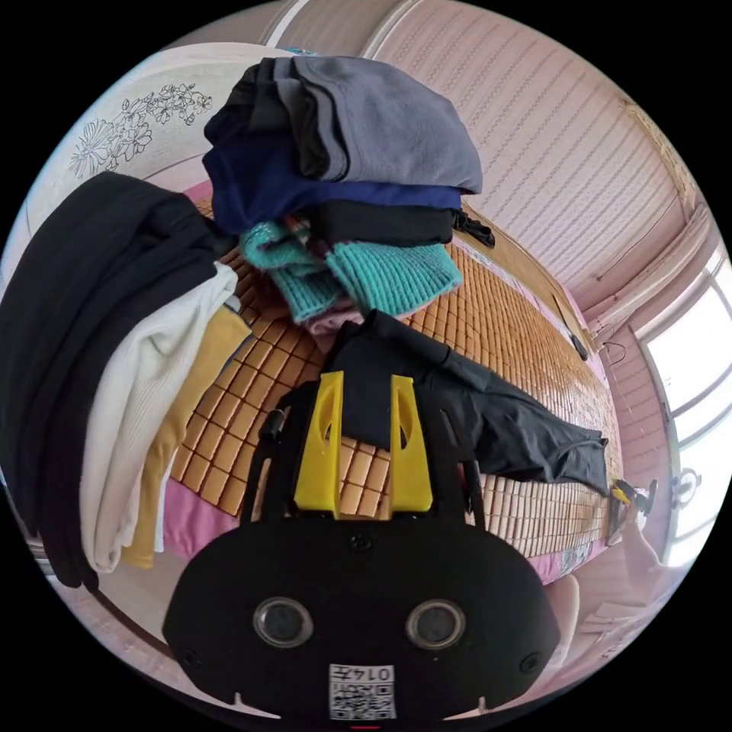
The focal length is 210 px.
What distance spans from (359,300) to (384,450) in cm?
24.3

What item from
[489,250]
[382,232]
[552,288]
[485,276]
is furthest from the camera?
[552,288]

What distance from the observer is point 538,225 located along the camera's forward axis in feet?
4.765

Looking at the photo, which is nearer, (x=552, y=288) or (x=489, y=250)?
(x=489, y=250)

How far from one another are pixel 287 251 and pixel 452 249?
0.811 metres

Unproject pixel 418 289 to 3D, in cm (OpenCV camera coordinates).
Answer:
(7.3, -12.4, 29.7)

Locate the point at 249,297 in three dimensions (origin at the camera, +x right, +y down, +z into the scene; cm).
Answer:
(-23.7, -15.1, 37.2)

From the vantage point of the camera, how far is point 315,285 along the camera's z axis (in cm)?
28.5

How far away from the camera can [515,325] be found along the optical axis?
0.732m

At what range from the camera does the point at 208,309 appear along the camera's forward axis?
18.2 centimetres

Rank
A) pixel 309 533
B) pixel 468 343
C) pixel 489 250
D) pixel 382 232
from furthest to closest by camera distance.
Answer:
pixel 489 250 > pixel 468 343 > pixel 382 232 > pixel 309 533

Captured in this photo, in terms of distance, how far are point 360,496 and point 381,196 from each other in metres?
0.443

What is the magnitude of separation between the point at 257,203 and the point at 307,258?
0.093 m

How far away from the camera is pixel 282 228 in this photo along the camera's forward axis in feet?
0.716

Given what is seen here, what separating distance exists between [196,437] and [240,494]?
0.364ft

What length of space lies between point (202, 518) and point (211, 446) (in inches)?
4.54

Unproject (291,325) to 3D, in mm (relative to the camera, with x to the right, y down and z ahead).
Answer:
(-146, -90, 383)

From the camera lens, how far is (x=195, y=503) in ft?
0.730

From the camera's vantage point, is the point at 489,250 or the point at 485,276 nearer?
the point at 485,276

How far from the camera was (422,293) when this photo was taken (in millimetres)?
299

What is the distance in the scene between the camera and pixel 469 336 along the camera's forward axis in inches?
22.46

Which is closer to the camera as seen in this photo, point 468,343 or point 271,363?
point 271,363

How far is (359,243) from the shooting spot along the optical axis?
0.249 m
